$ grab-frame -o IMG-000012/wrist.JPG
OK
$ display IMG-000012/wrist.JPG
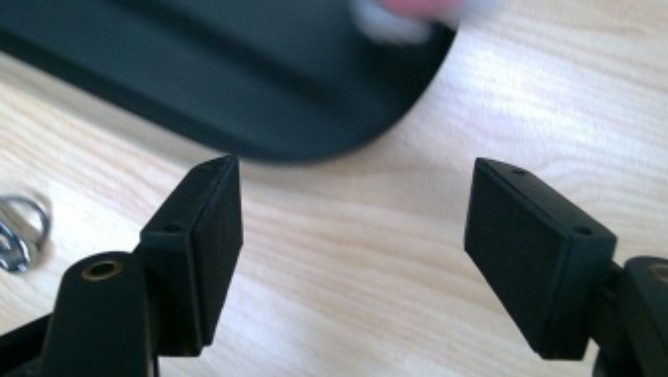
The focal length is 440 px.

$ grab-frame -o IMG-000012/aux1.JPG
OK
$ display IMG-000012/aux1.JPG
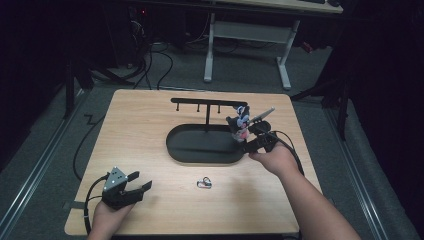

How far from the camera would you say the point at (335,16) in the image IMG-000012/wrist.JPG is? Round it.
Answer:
20 centimeters
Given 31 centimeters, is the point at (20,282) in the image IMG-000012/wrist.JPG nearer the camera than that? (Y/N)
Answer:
Y
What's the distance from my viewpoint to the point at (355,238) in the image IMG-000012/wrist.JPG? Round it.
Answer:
20 centimeters
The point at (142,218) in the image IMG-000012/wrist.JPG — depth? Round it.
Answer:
20 centimeters
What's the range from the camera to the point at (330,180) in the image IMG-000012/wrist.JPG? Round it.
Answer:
20 centimeters
